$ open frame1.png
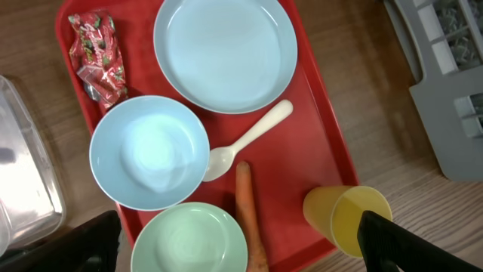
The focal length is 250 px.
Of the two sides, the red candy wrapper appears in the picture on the left.
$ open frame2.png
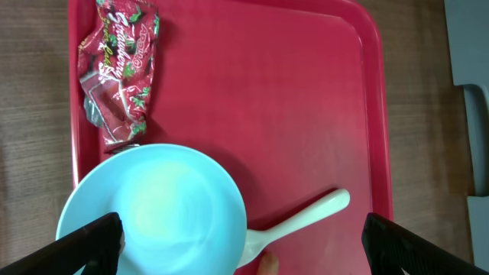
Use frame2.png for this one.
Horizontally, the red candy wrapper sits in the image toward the left.
